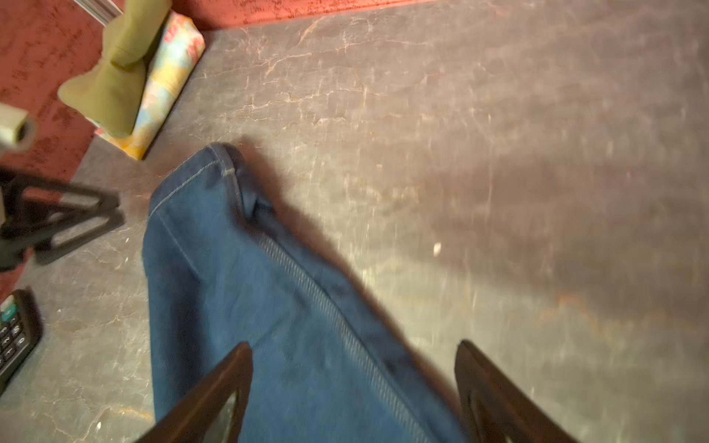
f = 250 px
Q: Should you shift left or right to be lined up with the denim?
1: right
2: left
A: 2
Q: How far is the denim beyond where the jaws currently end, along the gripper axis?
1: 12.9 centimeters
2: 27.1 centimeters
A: 1
